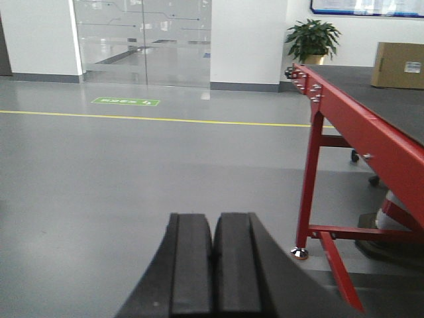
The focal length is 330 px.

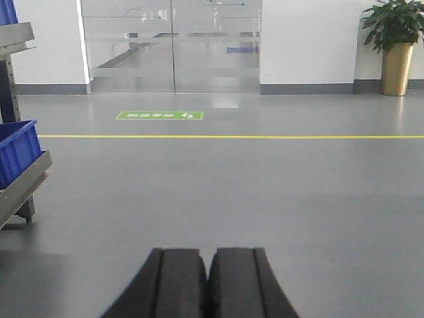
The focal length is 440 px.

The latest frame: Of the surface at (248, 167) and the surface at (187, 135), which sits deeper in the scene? surface at (187, 135)
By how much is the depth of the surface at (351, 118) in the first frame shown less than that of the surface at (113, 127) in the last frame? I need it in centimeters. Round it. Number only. 249
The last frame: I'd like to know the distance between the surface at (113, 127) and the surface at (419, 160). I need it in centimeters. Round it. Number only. 216
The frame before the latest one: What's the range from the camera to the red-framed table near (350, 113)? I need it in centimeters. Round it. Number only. 94
